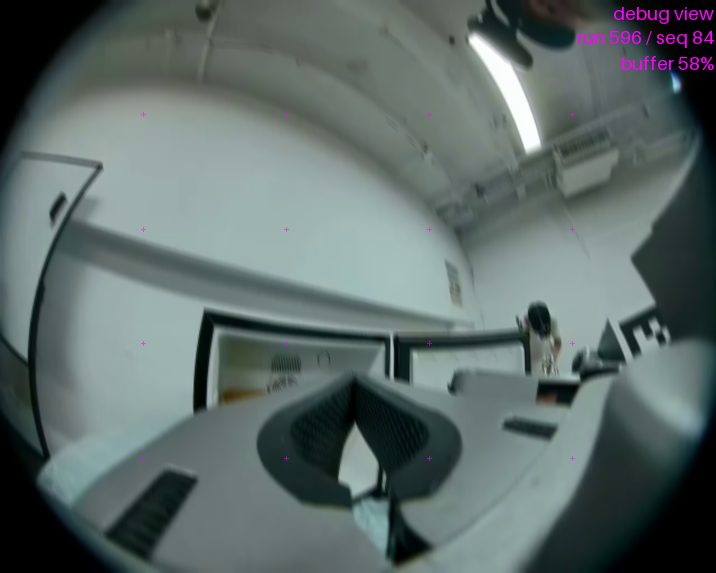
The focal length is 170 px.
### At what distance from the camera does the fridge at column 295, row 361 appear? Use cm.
45 cm.

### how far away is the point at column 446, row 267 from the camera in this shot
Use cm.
182 cm.

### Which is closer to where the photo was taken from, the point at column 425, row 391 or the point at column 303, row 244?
The point at column 425, row 391.

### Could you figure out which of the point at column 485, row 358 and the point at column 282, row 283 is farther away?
The point at column 282, row 283.

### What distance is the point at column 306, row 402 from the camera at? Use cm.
7 cm.

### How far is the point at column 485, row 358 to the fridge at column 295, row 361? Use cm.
52 cm.

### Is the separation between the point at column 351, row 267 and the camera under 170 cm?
Yes.

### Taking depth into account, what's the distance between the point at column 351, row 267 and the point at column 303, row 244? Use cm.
31 cm.

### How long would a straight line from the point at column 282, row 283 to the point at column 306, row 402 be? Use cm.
81 cm.

